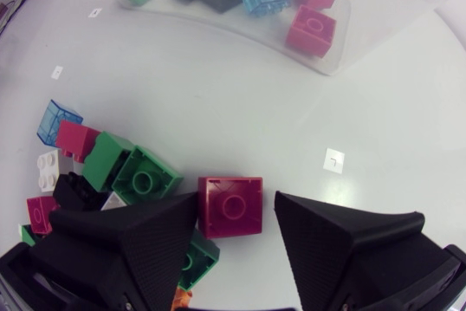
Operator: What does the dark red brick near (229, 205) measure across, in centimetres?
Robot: My estimate is 3.6 cm.
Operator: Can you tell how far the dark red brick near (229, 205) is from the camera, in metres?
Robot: Depth: 0.108 m.
